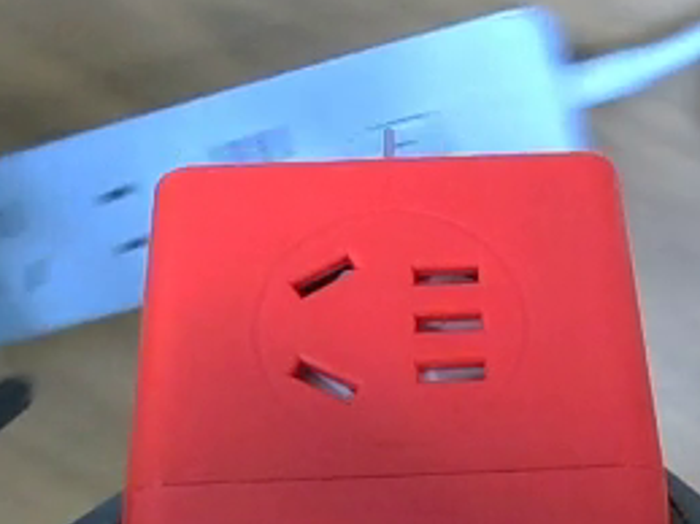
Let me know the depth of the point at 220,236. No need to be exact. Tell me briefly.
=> 132mm from the camera.
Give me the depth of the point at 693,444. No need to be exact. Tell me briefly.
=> Around 285mm.
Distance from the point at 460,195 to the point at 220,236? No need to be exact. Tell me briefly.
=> 30mm or so.
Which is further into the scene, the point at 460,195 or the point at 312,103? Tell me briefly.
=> It would be the point at 312,103.
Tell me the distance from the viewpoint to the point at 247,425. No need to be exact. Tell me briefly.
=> It's 118mm away.
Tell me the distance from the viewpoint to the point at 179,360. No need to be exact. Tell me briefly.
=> Roughly 123mm from the viewpoint.
